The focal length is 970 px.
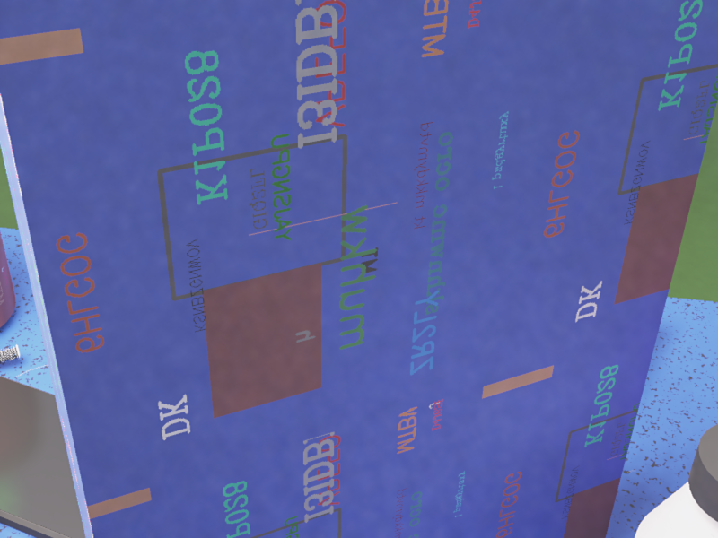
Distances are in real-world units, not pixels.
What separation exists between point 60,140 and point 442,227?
10.5 cm

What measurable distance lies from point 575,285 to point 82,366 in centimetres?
15.0

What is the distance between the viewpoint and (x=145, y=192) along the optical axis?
221 mm

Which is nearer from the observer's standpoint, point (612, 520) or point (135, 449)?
point (135, 449)

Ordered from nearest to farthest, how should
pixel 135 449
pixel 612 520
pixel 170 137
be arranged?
1. pixel 170 137
2. pixel 135 449
3. pixel 612 520

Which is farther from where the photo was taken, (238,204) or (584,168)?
(584,168)

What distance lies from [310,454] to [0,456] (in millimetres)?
209

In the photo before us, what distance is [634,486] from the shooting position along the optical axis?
0.442m

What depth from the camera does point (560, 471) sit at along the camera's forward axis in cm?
35.5

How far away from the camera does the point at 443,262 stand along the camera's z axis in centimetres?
27.2

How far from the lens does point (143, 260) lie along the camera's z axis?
23.1 cm

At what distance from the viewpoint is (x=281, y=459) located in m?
0.289

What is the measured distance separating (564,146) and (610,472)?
0.156 metres

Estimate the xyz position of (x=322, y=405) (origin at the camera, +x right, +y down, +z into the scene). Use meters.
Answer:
(-0.011, 0.040, 0.284)

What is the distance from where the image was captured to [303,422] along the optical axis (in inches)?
11.19

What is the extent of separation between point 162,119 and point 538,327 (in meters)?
0.145

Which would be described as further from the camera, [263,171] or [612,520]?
[612,520]

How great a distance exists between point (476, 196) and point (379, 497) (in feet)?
0.367

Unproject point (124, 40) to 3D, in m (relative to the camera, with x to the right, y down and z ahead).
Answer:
(-0.048, -0.047, 0.200)

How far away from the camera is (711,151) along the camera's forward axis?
2.230 meters

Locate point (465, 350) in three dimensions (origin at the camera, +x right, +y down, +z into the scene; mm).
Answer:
(32, 25, 296)

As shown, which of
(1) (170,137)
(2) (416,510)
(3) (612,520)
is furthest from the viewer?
(3) (612,520)

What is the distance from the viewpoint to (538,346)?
12.21 inches
